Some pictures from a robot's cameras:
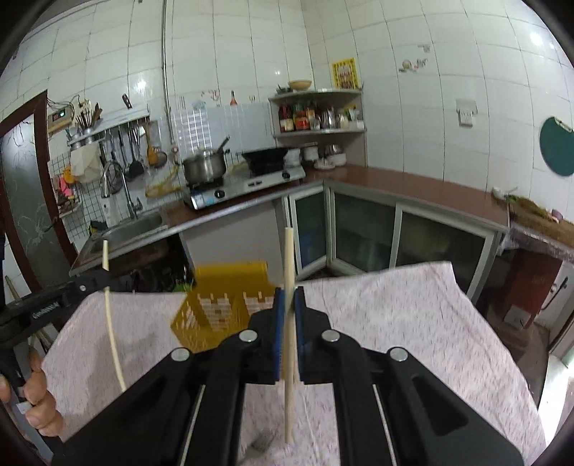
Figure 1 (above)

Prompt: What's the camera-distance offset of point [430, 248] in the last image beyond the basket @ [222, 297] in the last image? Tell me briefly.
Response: By about 640 mm.

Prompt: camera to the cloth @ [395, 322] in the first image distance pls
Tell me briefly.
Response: Roughly 347 mm from the viewpoint.

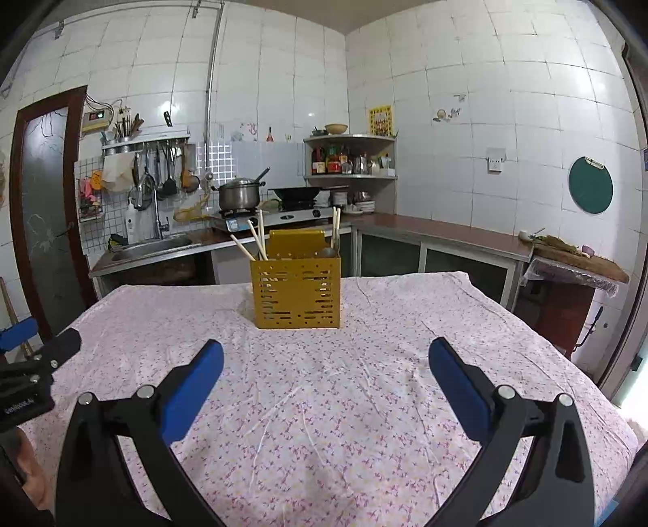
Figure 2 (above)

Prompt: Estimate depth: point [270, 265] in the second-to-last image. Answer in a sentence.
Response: It's roughly 1411 mm from the lens.

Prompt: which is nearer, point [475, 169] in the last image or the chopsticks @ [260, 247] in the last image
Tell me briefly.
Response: Should be the chopsticks @ [260, 247] in the last image.

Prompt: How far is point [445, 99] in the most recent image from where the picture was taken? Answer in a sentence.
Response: It's about 1371 mm away.

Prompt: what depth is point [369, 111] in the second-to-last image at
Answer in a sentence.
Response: It's roughly 1451 mm from the lens.

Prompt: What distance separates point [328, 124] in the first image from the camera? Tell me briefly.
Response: Roughly 1513 mm.

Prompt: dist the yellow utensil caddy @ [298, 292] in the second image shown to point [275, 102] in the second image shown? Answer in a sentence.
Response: My estimate is 1822 mm.

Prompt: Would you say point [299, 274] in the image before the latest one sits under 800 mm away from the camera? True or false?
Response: False.

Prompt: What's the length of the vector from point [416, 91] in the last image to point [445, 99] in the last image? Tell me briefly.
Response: Just about 263 mm.

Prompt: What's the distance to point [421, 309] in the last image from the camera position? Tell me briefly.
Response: Approximately 483 mm.

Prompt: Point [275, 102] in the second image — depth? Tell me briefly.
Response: Looks like 1627 mm.

